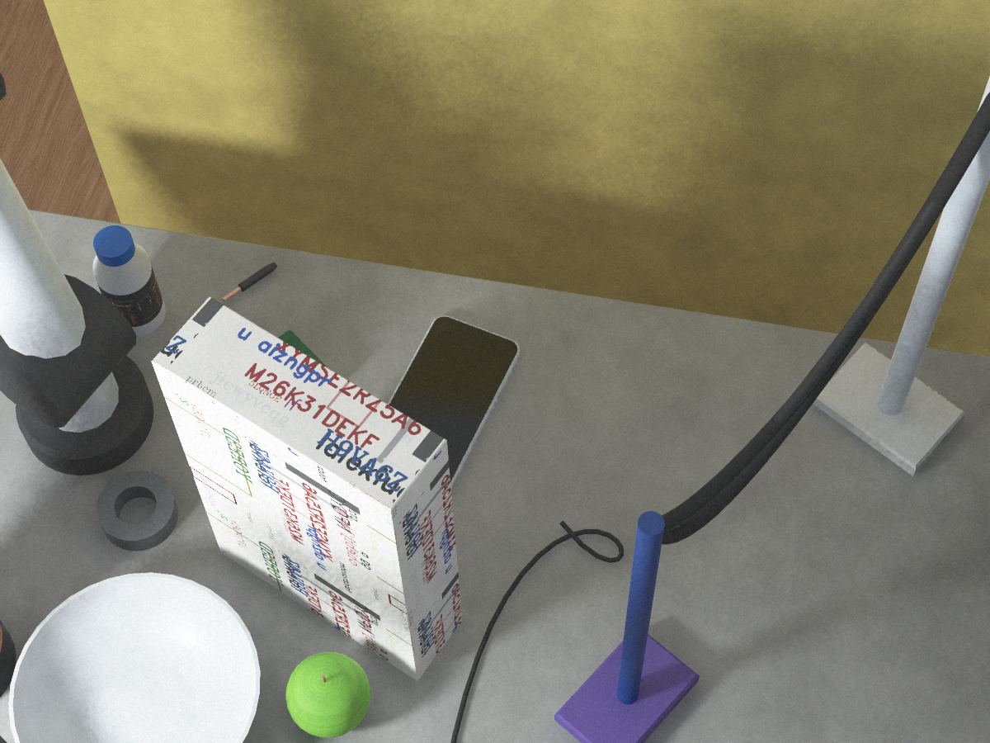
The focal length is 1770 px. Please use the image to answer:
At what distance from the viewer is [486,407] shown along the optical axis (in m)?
1.40

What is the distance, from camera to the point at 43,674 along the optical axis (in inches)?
50.29

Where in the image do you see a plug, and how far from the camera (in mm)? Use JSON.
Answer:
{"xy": [252, 280], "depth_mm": 1468}

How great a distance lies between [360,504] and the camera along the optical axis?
1073 mm

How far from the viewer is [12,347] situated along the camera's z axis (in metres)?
1.27

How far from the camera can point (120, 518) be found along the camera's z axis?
4.488 feet

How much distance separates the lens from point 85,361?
1291 mm

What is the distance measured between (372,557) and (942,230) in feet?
1.42

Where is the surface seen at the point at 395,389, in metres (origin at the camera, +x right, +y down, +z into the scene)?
(-0.079, 0.014, 1.414)

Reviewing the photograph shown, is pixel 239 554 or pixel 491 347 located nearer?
pixel 239 554

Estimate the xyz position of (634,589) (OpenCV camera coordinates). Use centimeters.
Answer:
(8.6, 13.5, 109.7)

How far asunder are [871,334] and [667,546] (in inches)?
18.84

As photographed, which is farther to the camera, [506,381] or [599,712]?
[506,381]

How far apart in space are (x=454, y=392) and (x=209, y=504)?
236mm

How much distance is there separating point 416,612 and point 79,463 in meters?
0.33

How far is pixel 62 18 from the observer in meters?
1.55

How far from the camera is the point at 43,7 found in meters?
2.83

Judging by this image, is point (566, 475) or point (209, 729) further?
point (566, 475)
